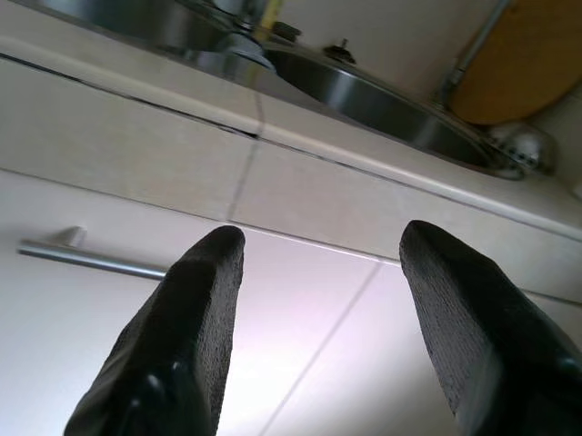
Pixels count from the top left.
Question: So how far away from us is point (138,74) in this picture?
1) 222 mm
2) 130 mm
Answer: 1

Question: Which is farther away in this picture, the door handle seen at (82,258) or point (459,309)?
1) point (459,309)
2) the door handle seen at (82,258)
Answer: 2

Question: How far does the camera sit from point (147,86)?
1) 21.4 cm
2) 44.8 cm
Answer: 1

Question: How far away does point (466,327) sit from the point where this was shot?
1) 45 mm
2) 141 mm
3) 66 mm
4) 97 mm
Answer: 3

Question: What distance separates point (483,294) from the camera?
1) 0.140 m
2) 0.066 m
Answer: 2

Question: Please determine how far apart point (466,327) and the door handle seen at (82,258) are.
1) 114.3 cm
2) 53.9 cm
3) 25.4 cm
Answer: 3

